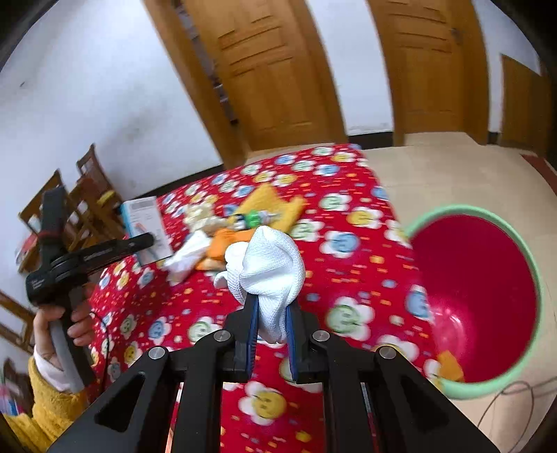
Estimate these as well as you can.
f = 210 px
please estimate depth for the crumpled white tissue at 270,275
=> 4.3 inches
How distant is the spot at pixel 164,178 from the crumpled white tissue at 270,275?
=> 81.3 inches
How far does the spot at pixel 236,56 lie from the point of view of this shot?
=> 47.2 inches
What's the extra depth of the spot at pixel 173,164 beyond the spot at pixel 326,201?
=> 54.8 inches
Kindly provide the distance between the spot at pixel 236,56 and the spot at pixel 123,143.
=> 49.5 inches
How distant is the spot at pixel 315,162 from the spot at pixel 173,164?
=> 67.0 inches
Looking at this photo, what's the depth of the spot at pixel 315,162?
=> 14.2 inches
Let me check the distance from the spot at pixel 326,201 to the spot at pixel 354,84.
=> 49.8 inches
